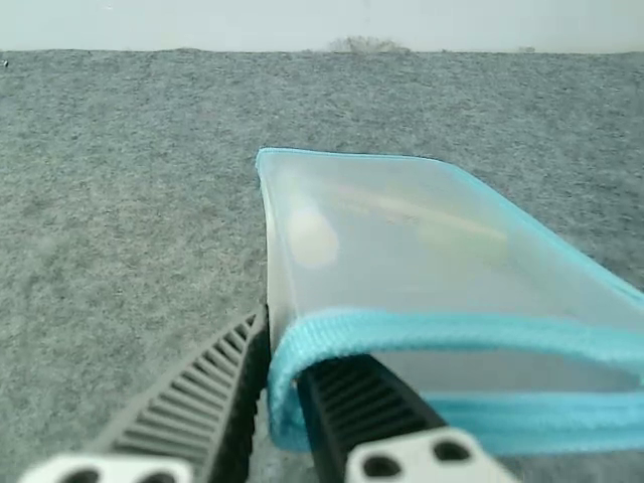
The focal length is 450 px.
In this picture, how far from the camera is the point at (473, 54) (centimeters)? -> The point at (473, 54) sits about 36.6 centimeters away.
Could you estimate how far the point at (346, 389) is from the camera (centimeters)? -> It's about 9.8 centimeters away.
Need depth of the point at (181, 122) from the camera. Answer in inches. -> Its depth is about 11.5 inches.
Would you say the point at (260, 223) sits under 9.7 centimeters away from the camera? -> no
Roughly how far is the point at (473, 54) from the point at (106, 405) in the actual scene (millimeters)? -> I get 353 millimeters.
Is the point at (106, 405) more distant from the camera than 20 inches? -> no
